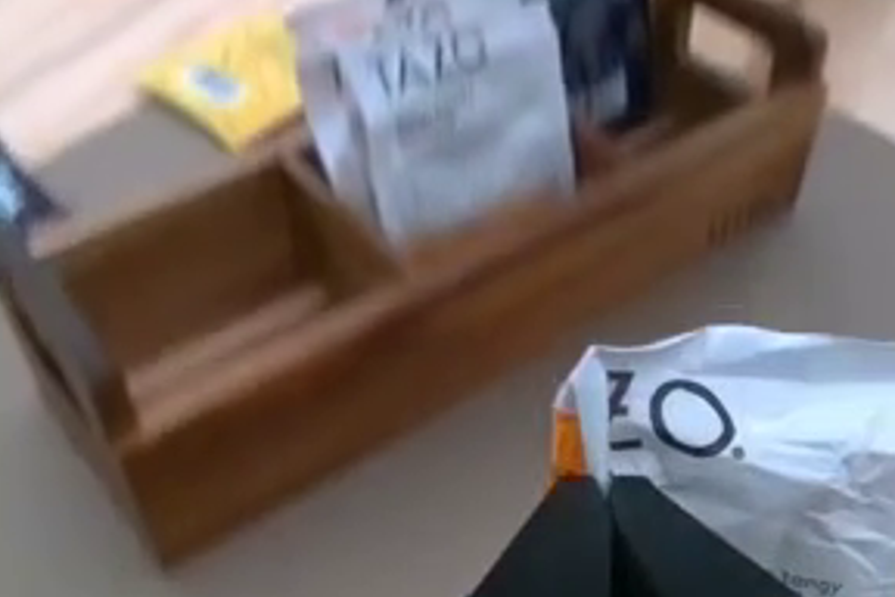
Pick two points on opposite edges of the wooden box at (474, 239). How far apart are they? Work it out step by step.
True size ≈ 24.1 cm
Edge pixels: (53, 407), (821, 102)
Apparent size = √((821 - 53)² + (407 - 102)²) = 826 px
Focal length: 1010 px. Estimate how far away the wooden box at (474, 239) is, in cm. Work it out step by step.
Distance = focal length × true size / apparent size = 1010 × 24.1 / 826 = 29.5 cm
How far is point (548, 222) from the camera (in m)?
0.266
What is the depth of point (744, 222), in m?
0.336
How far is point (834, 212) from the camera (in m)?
0.353
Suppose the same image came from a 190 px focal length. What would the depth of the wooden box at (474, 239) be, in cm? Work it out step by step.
Distance = focal length × true size / apparent size = 190 × 24.1 / 826 = 5.5 cm
